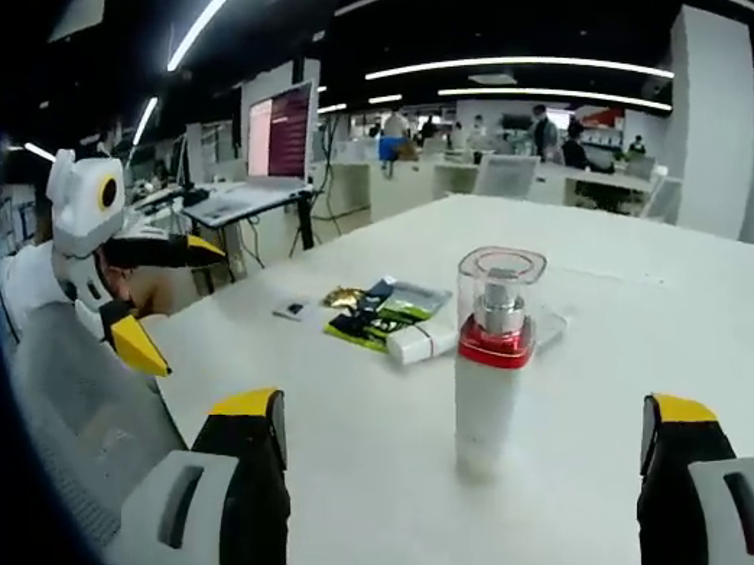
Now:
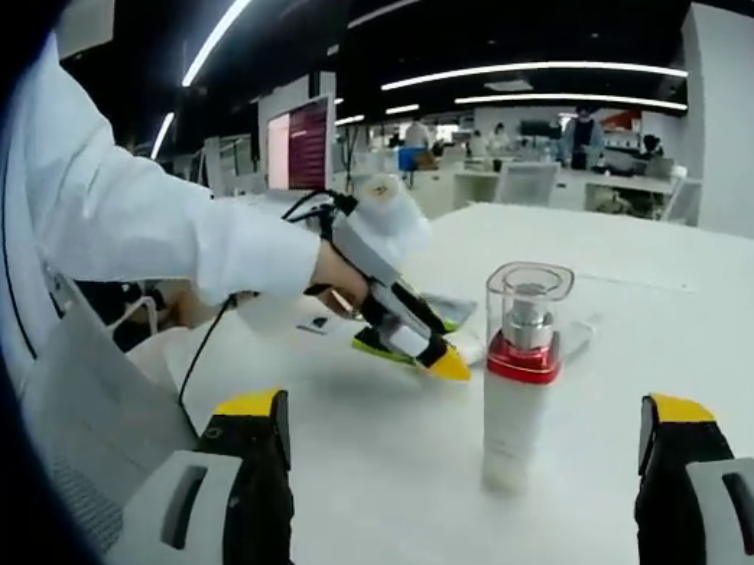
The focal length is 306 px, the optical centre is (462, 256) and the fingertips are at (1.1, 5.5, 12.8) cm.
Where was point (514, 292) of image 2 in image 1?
[487, 275]
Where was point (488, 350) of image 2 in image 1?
[460, 334]
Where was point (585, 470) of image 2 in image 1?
[558, 459]
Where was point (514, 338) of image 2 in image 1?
[486, 322]
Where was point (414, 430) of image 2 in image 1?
[389, 418]
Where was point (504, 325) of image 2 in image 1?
[476, 309]
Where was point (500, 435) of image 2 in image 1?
[471, 421]
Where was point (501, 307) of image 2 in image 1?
[473, 290]
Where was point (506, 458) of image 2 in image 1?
[477, 445]
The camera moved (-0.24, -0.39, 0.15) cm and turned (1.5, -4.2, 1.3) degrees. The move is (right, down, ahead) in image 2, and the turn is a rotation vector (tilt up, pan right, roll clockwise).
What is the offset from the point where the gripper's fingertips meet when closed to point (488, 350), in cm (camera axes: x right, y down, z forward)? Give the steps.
In image 1: (460, 334)
Lens distortion: small
With the camera's turn undone = (460, 334) rotated by (-1.5, 4.2, -1.3) degrees = (484, 343)
Shift in y = 343 - 350 = -7 px, too small to triangulate
Depth by eye: about 15.3 cm
Right of the camera: about 1.4 cm
Down from the camera: about 4.9 cm
From the fingertips = (right, down, depth) - fingertips = (1.4, 4.9, 15.3) - (1.1, 5.5, 12.8) = (0.3, -0.6, 2.5) cm
Would closing now pinch that exact spot? no
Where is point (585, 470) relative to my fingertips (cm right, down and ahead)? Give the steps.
In image 1: (558, 459)
Lens distortion: too large to triangulate
Depth by eye: about 18.6 cm
Right of the camera: about 9.8 cm
Down from the camera: about 17.2 cm
From the fingertips = (right, down, depth) - fingertips = (9.8, 17.2, 18.6) - (1.1, 5.5, 12.8) = (8.7, 11.7, 5.8) cm
Would closing now pinch that exact spot? no
